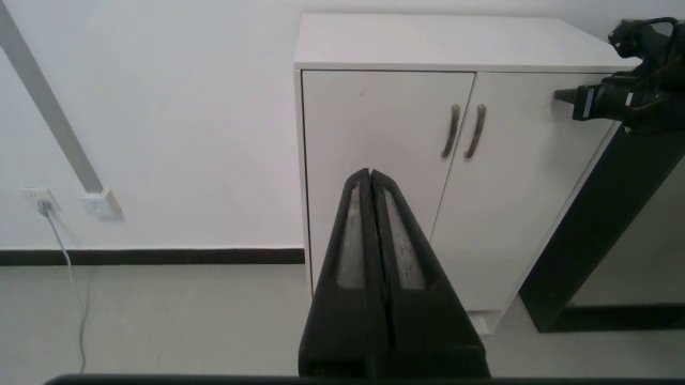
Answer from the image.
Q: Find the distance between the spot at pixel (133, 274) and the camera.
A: approximately 49.4 inches
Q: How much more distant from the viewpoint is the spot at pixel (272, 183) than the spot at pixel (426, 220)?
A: approximately 12.0 inches
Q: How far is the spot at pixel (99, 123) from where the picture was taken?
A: approximately 36.0 inches
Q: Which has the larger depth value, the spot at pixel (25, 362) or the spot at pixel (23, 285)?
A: the spot at pixel (23, 285)
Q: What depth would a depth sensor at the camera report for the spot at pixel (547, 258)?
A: approximately 41.7 inches
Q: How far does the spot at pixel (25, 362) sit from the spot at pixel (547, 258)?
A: approximately 63.1 inches
